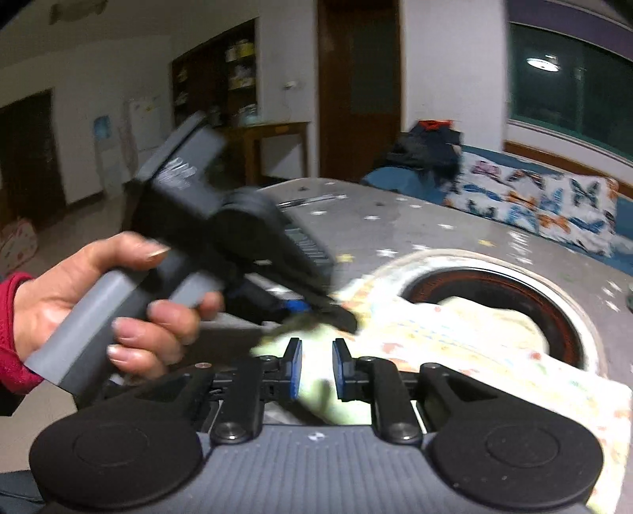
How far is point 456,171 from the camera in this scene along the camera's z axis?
5.463 feet

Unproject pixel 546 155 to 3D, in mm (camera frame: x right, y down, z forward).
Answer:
(1695, -871, 1549)

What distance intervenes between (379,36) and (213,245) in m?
2.62

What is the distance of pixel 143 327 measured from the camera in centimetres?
12.1

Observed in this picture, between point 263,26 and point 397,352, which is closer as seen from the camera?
point 397,352

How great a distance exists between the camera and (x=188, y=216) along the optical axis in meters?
0.14

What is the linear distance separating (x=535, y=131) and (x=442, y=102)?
0.86 meters

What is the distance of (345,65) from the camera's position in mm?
2112

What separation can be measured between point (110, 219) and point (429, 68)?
369.3cm

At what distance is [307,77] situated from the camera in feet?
7.63

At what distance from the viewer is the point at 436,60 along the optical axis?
1589mm

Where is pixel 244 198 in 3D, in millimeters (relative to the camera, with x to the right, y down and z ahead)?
(-37, -39, 146)

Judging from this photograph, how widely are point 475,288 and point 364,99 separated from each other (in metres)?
2.36

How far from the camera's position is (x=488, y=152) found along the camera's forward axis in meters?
1.59

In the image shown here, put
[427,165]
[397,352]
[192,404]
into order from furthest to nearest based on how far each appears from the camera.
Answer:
[427,165] → [397,352] → [192,404]

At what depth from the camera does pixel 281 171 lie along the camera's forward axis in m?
2.99

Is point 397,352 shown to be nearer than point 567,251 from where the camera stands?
Yes

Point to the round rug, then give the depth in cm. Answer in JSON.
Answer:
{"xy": [455, 257], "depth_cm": 39.7}
